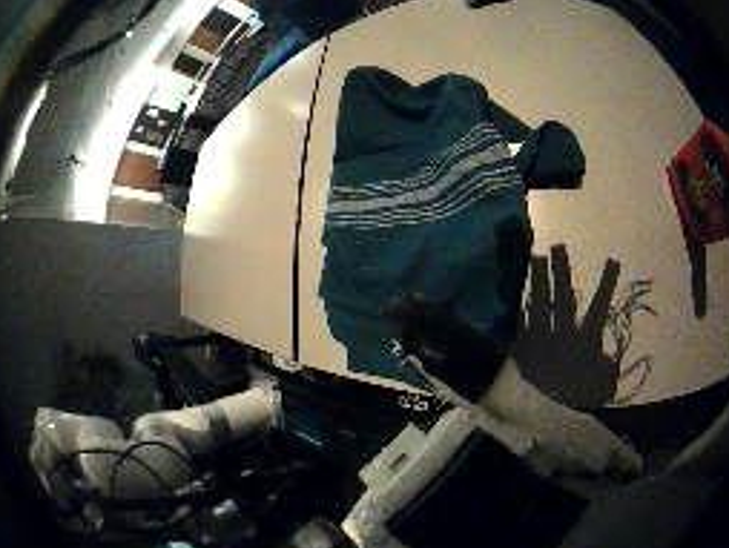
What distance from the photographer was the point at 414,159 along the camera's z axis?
9.53 inches

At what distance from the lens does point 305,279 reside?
34.3 centimetres

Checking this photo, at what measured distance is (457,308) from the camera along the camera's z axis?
178 mm

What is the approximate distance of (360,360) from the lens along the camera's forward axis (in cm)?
26.5

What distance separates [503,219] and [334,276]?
0.632 feet

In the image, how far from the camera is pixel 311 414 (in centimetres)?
38.7

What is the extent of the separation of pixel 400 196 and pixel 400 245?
0.07 metres

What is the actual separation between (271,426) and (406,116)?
2.118ft

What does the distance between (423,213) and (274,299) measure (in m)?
0.30

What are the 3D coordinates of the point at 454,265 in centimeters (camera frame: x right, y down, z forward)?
(7.4, -0.8, 16.9)

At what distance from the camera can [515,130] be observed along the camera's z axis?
0.18m

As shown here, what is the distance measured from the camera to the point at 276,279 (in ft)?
1.25

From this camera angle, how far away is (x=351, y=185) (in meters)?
0.28

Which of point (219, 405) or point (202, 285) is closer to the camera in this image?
point (219, 405)

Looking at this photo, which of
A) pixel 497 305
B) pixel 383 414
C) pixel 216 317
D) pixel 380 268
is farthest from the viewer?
pixel 216 317

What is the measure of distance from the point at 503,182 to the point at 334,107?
0.36 m

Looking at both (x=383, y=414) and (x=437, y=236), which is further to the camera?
(x=383, y=414)

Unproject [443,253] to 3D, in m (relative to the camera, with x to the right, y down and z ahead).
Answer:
(0.067, -0.018, 0.178)

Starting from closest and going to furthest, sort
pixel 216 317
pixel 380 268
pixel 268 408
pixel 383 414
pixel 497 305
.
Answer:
pixel 497 305, pixel 380 268, pixel 383 414, pixel 268 408, pixel 216 317

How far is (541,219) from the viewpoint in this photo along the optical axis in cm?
17.8

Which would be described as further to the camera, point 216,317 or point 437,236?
point 216,317

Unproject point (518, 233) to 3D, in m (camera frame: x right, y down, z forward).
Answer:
(0.110, -0.031, 0.134)

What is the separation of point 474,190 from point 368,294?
0.15 m
